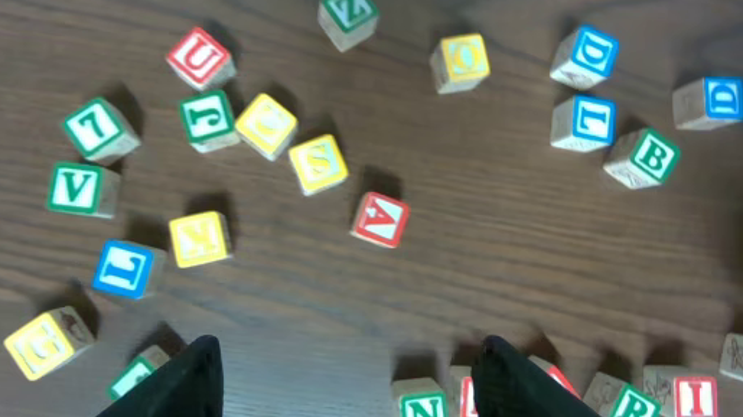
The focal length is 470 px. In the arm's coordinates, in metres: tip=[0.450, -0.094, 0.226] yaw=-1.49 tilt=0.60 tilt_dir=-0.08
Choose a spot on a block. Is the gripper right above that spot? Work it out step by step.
Block: pixel (51, 339)
Spot straight below the gripper: (305, 291)
Error right in the image ≈ -0.152 m
Error up in the image ≈ -0.028 m
Image right, in the arm's axes = (cos(yaw), sin(yaw)) = (cos(-1.49), sin(-1.49)) = (0.081, -0.997)
Image up, in the arm's axes = (-sin(yaw), cos(yaw)) = (0.997, 0.081)
Move = error right * image right + error up * image up = -0.152 * (0.081, -0.997) + (-0.028) * (0.997, 0.081) = (-0.040, 0.149) m
Goal = tip + move = (0.450, -0.094) + (-0.040, 0.149) = (0.410, 0.055) m
Distance to move = sqrt((-0.040)^2 + 0.149^2) = 0.154 m
Lined up (within 0.02 m)? 0.154 >= 0.02, so no
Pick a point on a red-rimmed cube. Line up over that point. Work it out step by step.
Red-rimmed cube: pixel (381, 217)
Spot straight below the gripper: (305, 291)
Error right in the image ≈ 0.047 m
Error up in the image ≈ 0.049 m
Image right, in the arm's axes = (cos(yaw), sin(yaw)) = (cos(-1.49), sin(-1.49)) = (0.081, -0.997)
Image up, in the arm's axes = (-sin(yaw), cos(yaw)) = (0.997, 0.081)
Move = error right * image right + error up * image up = 0.047 * (0.081, -0.997) + 0.049 * (0.997, 0.081) = (0.053, -0.043) m
Goal = tip + move = (0.450, -0.094) + (0.053, -0.043) = (0.503, -0.137) m
Distance to move = sqrt(0.053^2 + (-0.043)^2) = 0.068 m
Lined up to begin with (within 0.02 m)? 0.068 >= 0.02, so no
